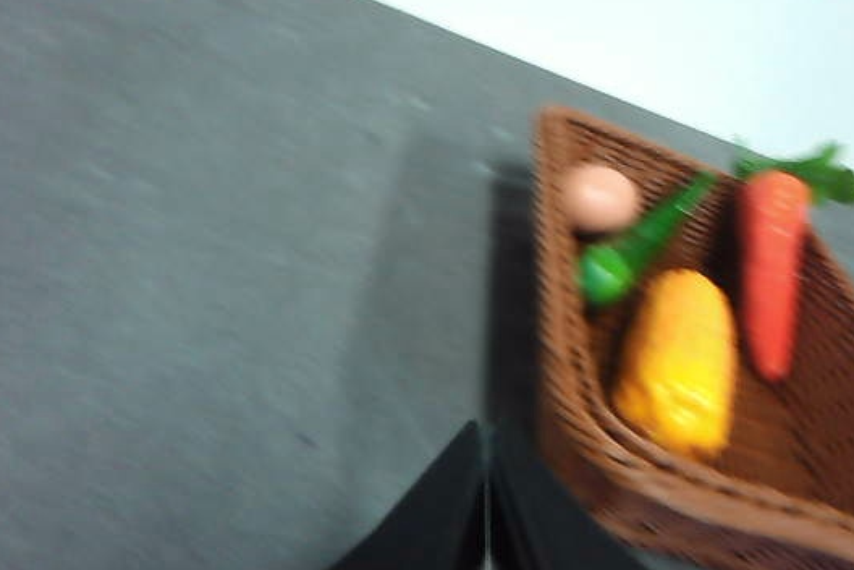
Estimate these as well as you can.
| nearest to tool tip (the basket near <733, 523> vs the carrot near <770, 272>) | the basket |
| the green vegetable near <638, 245> L/R of the gripper | right |
| remaining gripper advance to the corn near <678, 360> | 16 cm |
| axial distance tip to the green vegetable near <638, 245> | 28 cm |
| the corn near <678, 360> left-right offset from the jaws | right 8 cm |
